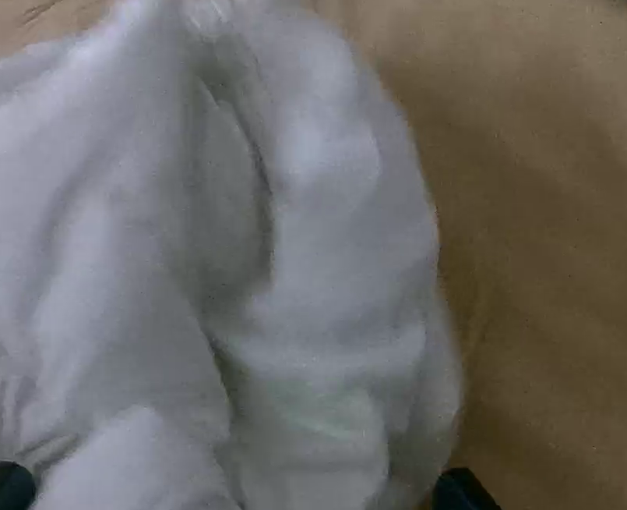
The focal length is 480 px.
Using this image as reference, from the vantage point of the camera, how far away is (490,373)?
0.645 feet

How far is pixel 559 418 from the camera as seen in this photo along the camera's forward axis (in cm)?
18.1

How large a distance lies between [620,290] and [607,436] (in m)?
0.08

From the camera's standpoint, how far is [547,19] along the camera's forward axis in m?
0.38

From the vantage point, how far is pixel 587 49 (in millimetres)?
359

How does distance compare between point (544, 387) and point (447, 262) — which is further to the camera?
point (447, 262)

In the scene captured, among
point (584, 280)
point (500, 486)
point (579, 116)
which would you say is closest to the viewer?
point (500, 486)

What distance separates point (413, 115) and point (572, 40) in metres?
0.21

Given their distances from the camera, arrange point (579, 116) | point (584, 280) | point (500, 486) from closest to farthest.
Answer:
point (500, 486), point (584, 280), point (579, 116)

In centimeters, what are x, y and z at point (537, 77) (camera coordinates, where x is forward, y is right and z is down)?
(32.8, 17.9, -14.3)

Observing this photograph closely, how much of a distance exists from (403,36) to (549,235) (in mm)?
220

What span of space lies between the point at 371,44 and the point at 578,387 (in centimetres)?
29.7

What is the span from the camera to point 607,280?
219 mm

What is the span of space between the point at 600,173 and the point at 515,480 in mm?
200

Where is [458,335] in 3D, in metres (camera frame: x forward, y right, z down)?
(0.210, 0.067, 0.034)

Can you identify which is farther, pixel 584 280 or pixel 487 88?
pixel 487 88

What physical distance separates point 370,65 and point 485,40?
0.367 ft

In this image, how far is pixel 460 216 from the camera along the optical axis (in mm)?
251

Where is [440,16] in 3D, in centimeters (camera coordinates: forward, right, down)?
(38.7, 12.2, -21.8)

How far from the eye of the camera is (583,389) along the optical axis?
188 millimetres

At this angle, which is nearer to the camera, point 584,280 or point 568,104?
point 584,280

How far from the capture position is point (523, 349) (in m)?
0.20

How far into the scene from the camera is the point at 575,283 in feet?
0.72
